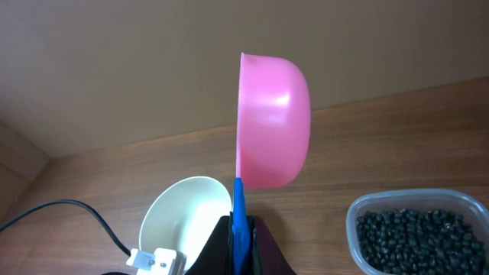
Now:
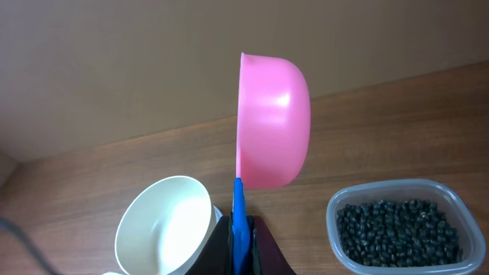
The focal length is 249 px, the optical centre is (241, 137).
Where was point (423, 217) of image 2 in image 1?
[448, 228]
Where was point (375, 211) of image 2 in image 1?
[396, 220]
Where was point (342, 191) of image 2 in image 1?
[363, 198]
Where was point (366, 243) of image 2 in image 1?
[386, 251]
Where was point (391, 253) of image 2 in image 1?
[413, 263]
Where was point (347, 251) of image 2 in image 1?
[366, 258]
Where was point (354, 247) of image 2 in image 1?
[374, 254]
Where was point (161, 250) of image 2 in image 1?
[182, 246]
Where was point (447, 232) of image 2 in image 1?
[473, 245]
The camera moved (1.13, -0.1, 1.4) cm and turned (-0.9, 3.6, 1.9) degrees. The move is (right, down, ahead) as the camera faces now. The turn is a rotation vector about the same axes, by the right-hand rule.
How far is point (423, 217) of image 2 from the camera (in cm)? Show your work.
Match in image 1: (448, 228)
Lens distortion: small
With the camera's turn undone = (448, 228) rotated by (0.9, -3.6, -1.9) degrees = (424, 213)
Shift in y = 213 - 217 = -4 px, too small to triangulate
Depth ≈ 31.9 cm
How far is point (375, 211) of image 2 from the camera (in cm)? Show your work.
Match in image 1: (396, 220)
Lens distortion: small
With the camera's turn undone = (396, 220) rotated by (0.9, -3.6, -1.9) degrees = (377, 208)
Shift in y = 208 - 211 = -3 px, too small to triangulate
Depth ≈ 34.4 cm
